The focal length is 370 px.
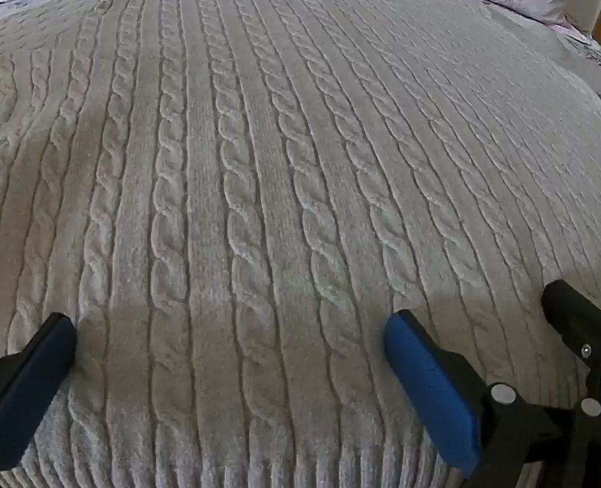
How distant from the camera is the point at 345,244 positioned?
0.131 meters

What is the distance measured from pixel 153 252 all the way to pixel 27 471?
0.280 feet

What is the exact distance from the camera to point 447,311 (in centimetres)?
12.3

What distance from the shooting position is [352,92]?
186 millimetres

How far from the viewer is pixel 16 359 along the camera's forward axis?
2.70 inches

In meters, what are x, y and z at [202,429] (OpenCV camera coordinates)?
(-0.025, 0.052, 0.092)

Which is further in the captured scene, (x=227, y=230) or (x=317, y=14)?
(x=317, y=14)

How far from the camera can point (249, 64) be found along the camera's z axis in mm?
189

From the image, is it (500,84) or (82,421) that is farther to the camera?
(500,84)

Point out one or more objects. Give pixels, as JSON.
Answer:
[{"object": "cream cable-knit sweater", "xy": [234, 160]}]

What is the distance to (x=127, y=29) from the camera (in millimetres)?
205

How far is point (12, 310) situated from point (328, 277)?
4.21 inches

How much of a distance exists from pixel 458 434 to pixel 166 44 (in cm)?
23.9

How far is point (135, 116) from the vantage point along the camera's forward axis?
152mm

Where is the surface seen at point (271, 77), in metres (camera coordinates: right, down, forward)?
(-0.013, -0.088, 0.184)

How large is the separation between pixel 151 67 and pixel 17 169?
0.098 metres

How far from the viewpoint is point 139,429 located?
88 mm

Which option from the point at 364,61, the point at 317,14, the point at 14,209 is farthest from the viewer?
the point at 317,14
